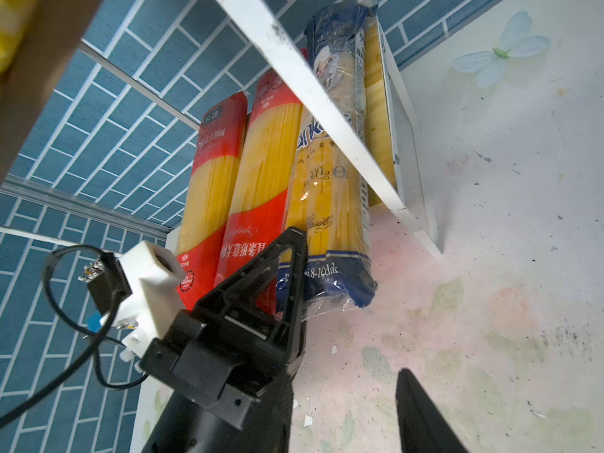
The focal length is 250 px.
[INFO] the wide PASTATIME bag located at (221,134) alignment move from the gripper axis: Left: 15.1 centimeters, up: 4.7 centimeters.
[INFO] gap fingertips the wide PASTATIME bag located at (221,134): 32.5 centimeters.
